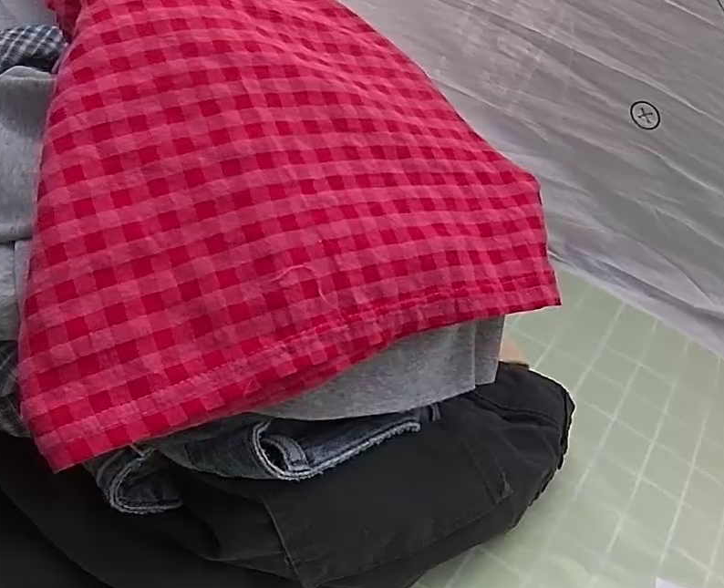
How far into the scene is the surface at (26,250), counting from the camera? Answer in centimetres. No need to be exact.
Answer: 26 centimetres.
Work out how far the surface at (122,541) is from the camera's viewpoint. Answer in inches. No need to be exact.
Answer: 12 inches.
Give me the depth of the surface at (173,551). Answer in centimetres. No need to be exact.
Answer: 30 centimetres.
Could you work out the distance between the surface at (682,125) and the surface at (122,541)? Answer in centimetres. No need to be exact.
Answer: 59 centimetres.
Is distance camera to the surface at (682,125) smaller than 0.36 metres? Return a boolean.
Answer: False
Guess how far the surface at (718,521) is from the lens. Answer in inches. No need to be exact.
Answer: 17 inches.
